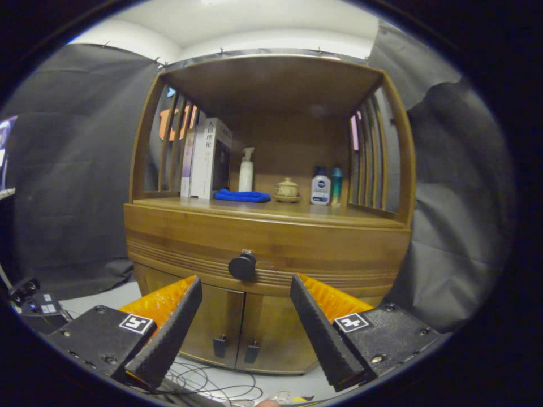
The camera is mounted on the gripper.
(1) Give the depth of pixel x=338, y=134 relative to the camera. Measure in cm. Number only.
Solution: 60.5
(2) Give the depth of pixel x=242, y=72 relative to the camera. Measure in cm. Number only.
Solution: 33.4
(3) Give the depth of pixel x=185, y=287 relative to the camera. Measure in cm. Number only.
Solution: 11.2
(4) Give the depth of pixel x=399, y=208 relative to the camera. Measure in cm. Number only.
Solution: 27.8
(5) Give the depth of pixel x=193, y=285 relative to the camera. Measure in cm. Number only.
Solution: 11.8
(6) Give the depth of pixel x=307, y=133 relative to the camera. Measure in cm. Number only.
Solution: 61.6
